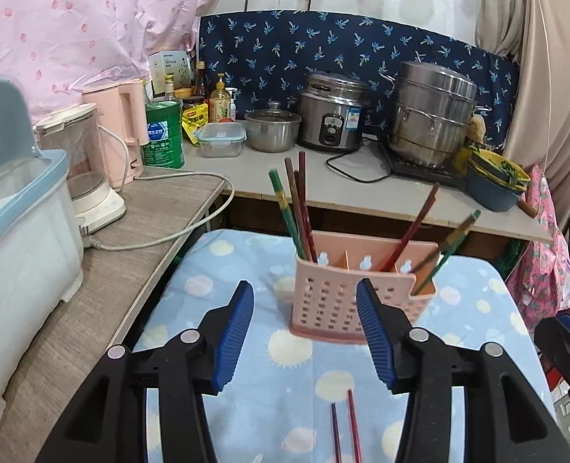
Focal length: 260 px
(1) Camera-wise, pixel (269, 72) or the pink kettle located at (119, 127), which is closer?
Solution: The pink kettle located at (119, 127)
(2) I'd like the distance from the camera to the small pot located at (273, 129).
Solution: 77.0 centimeters
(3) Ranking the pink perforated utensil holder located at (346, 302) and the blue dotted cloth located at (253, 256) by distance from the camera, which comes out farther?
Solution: The blue dotted cloth
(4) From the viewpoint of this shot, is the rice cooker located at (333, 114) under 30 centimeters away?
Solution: No
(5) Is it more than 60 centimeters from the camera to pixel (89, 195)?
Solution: No
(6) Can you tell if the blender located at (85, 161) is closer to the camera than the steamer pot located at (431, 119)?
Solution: Yes
